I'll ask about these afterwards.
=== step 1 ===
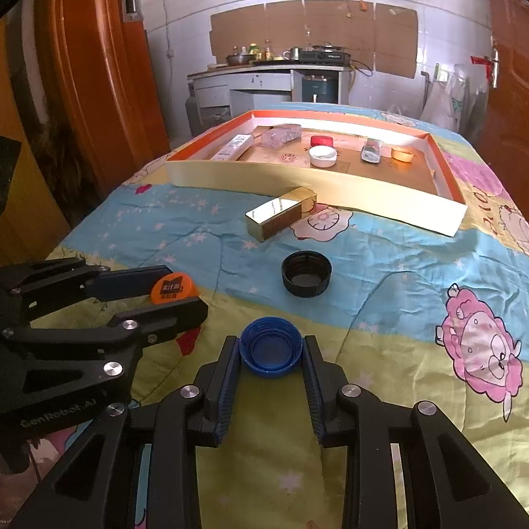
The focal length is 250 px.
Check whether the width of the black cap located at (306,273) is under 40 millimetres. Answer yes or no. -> yes
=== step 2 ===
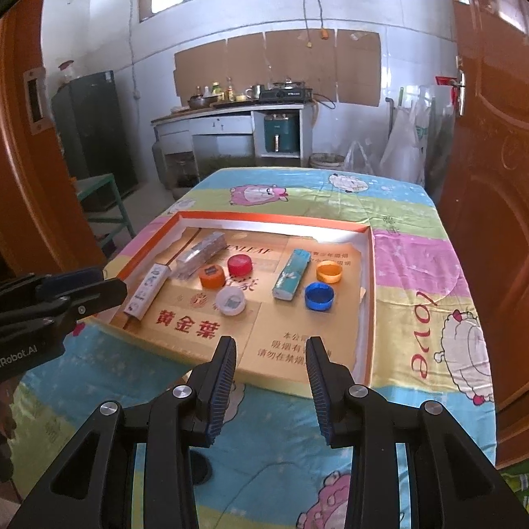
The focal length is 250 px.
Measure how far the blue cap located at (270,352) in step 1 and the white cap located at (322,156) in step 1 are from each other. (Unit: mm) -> 216
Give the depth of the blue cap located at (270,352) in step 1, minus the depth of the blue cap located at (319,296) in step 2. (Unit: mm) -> -138
